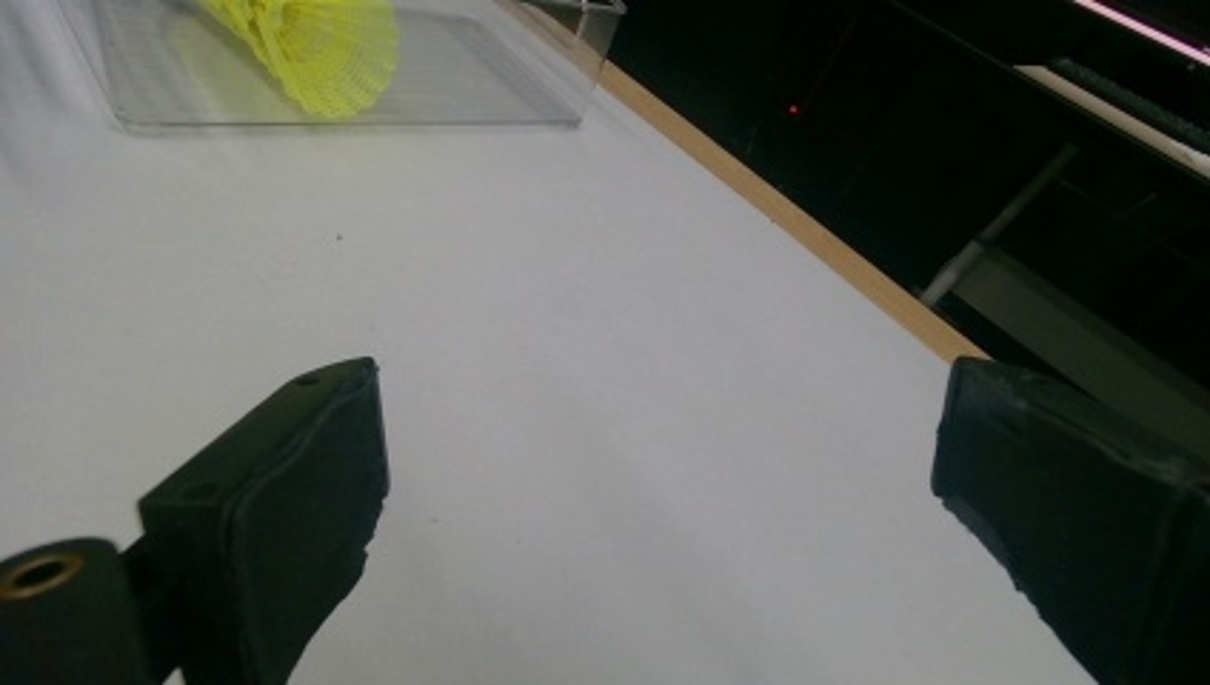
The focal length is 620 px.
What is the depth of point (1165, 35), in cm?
113.9
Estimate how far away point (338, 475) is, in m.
0.08
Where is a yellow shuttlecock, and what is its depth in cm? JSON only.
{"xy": [349, 64], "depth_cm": 29.5}
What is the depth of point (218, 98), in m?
0.28
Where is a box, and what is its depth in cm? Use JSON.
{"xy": [492, 61], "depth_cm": 35.5}
